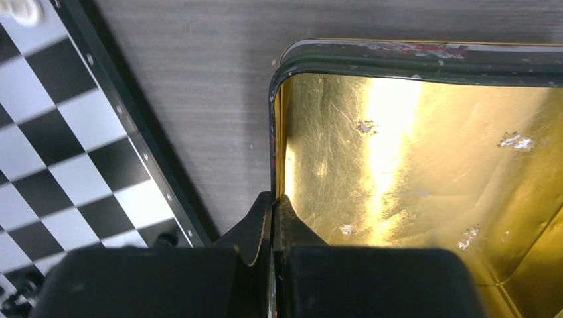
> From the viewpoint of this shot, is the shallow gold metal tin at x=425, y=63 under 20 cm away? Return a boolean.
True
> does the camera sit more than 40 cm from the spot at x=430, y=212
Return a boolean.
False
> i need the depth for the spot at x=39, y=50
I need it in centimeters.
16.4
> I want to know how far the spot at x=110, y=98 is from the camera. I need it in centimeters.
17.4
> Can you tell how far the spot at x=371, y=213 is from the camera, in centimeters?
18.9
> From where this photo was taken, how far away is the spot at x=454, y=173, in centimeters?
16.9
